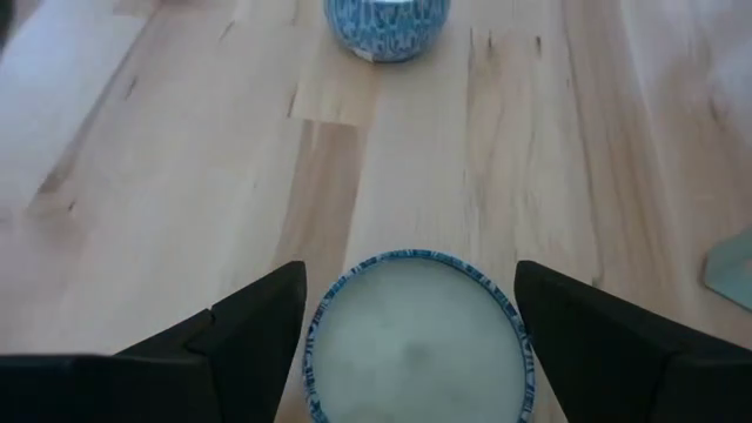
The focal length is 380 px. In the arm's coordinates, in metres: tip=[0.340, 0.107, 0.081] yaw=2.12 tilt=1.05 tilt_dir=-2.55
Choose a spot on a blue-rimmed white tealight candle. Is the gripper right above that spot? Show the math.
Blue-rimmed white tealight candle: pixel (414, 342)
Where the gripper would land: (413, 287)
Gap right in the picture ~ -0.001 m
Gap up in the picture ~ -0.015 m
Picture right, in the arm's axes = (cos(yaw), sin(yaw)) = (cos(2.12), sin(2.12)) = (-0.522, 0.853)
Picture up, in the arm's axes = (-sin(yaw), cos(yaw)) = (-0.853, -0.522)
Move = gap right * picture right + gap up * picture up = -0.001 * (-0.522, 0.853) + (-0.015) * (-0.853, -0.522) = (0.013, 0.007) m
Goal = tip + move = (0.340, 0.107) + (0.013, 0.007) = (0.353, 0.114) m
Length of the move = sqrt(0.013**2 + 0.007**2) = 0.015 m
Lined up (within 0.02 m)? 0.015 < 0.02, so yes
